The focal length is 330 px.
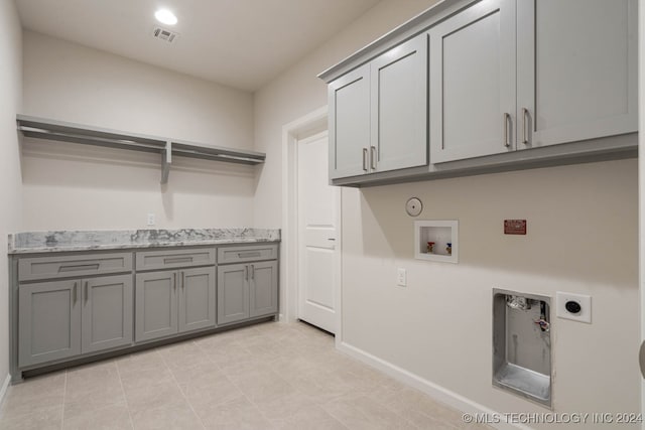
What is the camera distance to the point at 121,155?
3248 millimetres

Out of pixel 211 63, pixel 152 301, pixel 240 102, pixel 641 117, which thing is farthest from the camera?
pixel 240 102

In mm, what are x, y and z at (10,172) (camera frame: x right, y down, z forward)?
(-2173, -295, 2295)

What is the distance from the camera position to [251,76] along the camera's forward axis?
372 centimetres

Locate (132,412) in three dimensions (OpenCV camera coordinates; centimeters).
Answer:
(-111, 115, 192)

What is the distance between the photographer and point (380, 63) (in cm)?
205

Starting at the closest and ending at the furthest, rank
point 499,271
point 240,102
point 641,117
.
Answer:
point 641,117
point 499,271
point 240,102

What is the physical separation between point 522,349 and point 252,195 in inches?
127

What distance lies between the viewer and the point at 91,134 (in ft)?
9.60

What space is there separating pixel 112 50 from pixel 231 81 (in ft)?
3.83

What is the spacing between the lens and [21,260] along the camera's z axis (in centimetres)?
230

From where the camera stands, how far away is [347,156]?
89.5 inches

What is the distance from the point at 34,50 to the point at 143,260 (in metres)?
2.06

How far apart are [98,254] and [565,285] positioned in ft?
10.1

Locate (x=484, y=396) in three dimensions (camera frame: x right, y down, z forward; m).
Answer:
(0.90, 1.01, 1.83)

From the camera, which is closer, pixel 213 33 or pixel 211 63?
pixel 213 33

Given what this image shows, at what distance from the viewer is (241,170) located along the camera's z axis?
4.06 m

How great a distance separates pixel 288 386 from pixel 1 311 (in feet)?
6.08

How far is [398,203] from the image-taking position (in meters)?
2.31

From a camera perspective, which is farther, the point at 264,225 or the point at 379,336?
the point at 264,225

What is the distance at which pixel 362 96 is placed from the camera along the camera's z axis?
7.14ft

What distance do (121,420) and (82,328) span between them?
3.33 feet

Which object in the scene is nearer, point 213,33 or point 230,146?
point 213,33
